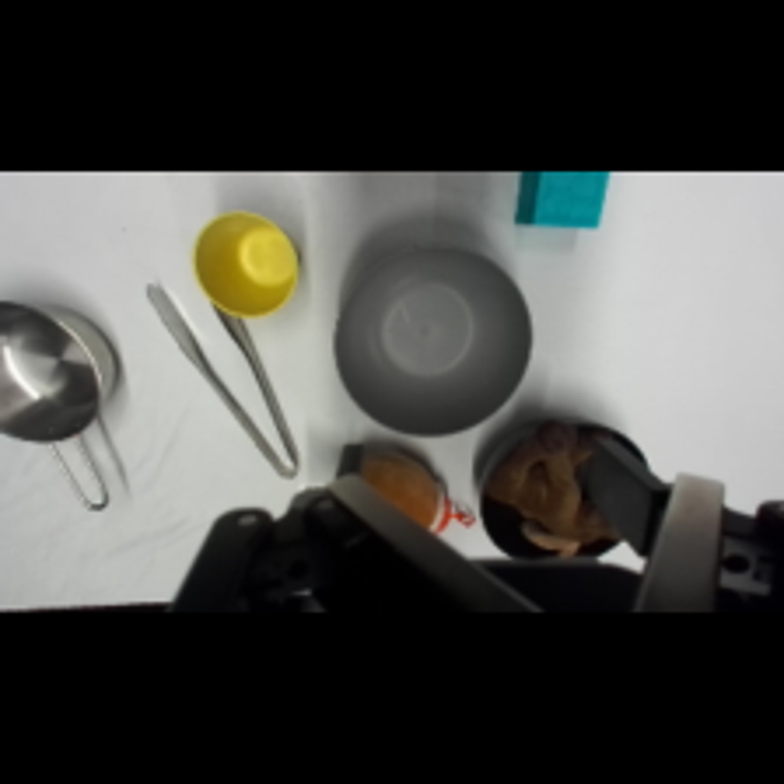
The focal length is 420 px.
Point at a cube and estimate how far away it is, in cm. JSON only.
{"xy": [561, 197], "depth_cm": 33.9}
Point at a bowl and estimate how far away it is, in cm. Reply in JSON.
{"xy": [432, 337], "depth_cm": 42.2}
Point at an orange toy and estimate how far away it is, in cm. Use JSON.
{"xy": [407, 488], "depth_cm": 41.8}
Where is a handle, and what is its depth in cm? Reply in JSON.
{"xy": [82, 474], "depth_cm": 46.9}
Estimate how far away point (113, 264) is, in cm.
39.2
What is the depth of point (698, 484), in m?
0.104
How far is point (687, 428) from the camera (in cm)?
48.0
